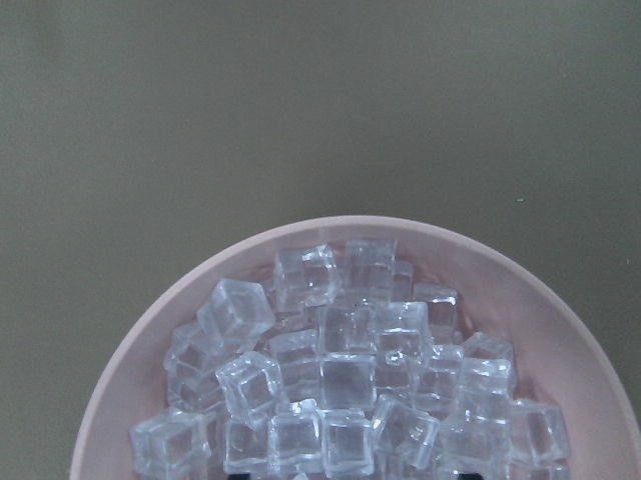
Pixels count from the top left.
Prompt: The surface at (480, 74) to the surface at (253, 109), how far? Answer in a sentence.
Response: distance from the surface at (480, 74) to the surface at (253, 109) is roughly 13.4 centimeters

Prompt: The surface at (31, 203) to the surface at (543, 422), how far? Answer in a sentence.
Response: distance from the surface at (31, 203) to the surface at (543, 422) is roughly 28.5 centimeters

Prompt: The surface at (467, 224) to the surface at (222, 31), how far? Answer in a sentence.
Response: distance from the surface at (467, 224) to the surface at (222, 31) is roughly 18.1 centimeters

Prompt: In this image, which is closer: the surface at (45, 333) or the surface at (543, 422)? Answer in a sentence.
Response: Comparing the surface at (45, 333) and the surface at (543, 422), the smaller distance from the camera belongs to the surface at (543, 422).

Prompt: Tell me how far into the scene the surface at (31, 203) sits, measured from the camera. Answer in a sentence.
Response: The surface at (31, 203) appears at a camera distance of 26.4 centimeters.

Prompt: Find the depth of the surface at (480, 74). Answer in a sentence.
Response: The range from the camera to the surface at (480, 74) is 27.2 centimeters.

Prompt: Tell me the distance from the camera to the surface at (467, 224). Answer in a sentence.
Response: The distance between the camera and the surface at (467, 224) comes out to 26.5 centimeters.

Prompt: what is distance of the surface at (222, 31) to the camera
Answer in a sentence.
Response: The surface at (222, 31) lies at roughly 27.4 centimeters from the camera.

